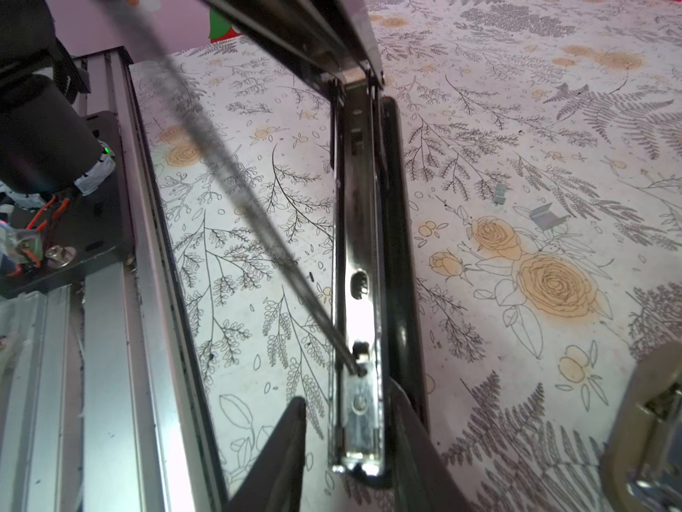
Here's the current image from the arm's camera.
What's the sideways direction that gets the gripper clear of the beige stapler at (673, 421)?
A. right
B. left
B
The blurred rod at (231, 177) stays where it is. Does the beige stapler at (673, 421) need to move up or down in the image to get there?
A. down
B. up
B
Okay, so there's the blurred rod at (231, 177). Is the beige stapler at (673, 421) closer to the camera than that, or farther?
A. closer
B. farther
A
From the camera's view, to reach the beige stapler at (673, 421), which way must the blurred rod at (231, 177) travel horizontally?
A. right
B. left
A
